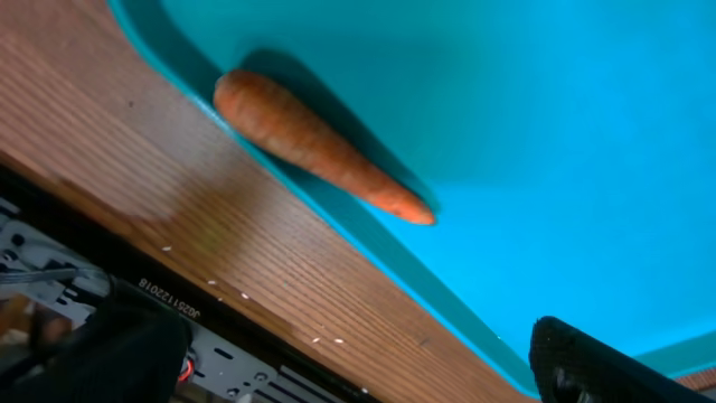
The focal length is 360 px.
Operator: Operator question: is the orange carrot at (257,105) on the right of the gripper? (Y/N)
Robot: N
Operator: up or down, tool frame, gripper line to the orange carrot at (257,105), how far
Robot: up by 4.1 centimeters
Operator: Is the gripper going to be short of the orange carrot at (257,105) even after moving 13 centimeters in the direction it points? (Y/N)
Robot: N
